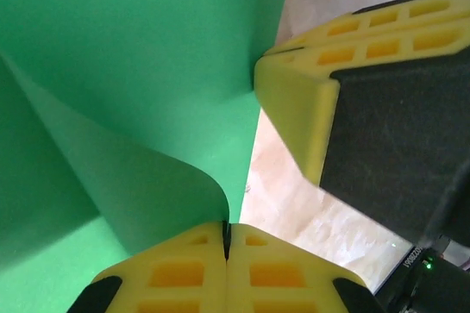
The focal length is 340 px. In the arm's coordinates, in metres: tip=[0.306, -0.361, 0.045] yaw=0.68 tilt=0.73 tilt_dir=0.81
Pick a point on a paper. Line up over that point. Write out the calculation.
Paper: pixel (127, 37)
Going straight down, the gripper lands at: (203, 222)
Offset right in the image ≈ -0.011 m
Offset up in the image ≈ 0.053 m
Image right, in the arm's axes = (cos(yaw), sin(yaw)) = (cos(0.68), sin(0.68)) = (0.778, 0.629)
Image up, in the arm's axes = (-sin(yaw), cos(yaw)) = (-0.629, 0.778)
Move = offset right × image right + offset up × image up = -0.011 × (0.778, 0.629) + 0.053 × (-0.629, 0.778) = (-0.042, 0.034) m
New position = tip + move = (0.306, -0.361) + (-0.042, 0.034) = (0.264, -0.327) m
Length of the move = √((-0.042)² + 0.034²) = 0.054 m
Lined up before the move (within 0.02 m)? 0.054 ≥ 0.02, so no
